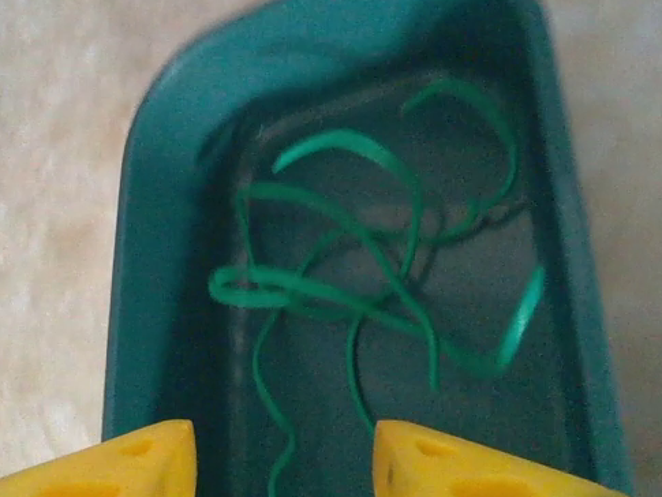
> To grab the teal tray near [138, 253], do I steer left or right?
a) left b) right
a
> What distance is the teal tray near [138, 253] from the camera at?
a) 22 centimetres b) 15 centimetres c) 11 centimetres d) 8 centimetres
a
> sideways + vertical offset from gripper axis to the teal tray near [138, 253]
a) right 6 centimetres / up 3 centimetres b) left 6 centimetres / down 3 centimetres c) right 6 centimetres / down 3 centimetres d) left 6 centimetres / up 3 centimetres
b
